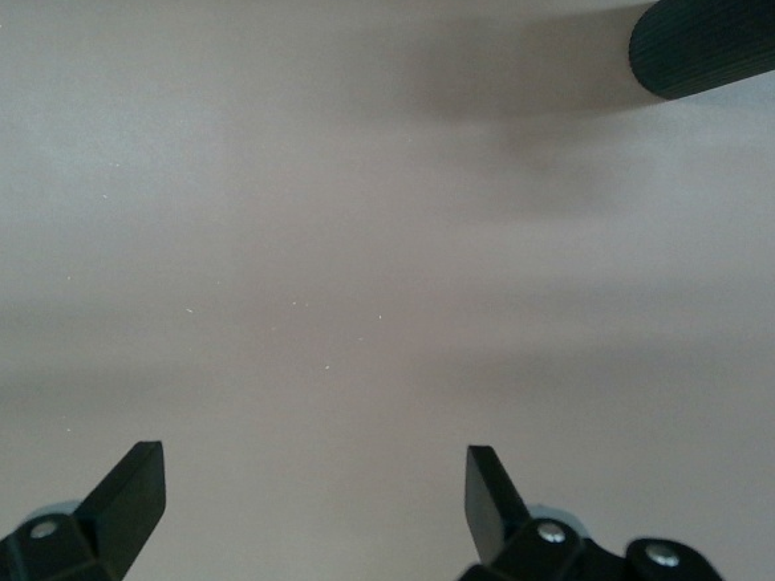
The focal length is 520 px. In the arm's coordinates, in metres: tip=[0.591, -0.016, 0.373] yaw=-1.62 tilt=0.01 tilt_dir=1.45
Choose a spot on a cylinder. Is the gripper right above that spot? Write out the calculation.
Cylinder: at (710, 23)
Going straight down, the gripper lands at: (344, 287)
Error right in the image ≈ 0.271 m
Error up in the image ≈ 0.213 m
Image right, in the arm's axes = (cos(yaw), sin(yaw)) = (cos(-1.62), sin(-1.62)) = (-0.049, -0.999)
Image up, in the arm's axes = (-sin(yaw), cos(yaw)) = (0.999, -0.049)
Move = error right × image right + error up × image up = 0.271 × (-0.049, -0.999) + 0.213 × (0.999, -0.049) = (0.200, -0.281) m
Goal = tip + move = (0.591, -0.016) + (0.200, -0.281) = (0.791, -0.297) m
Distance to move = √(0.200² + (-0.281)²) = 0.345 m
Lined up (within 0.02 m)? 0.345 ≥ 0.02, so no
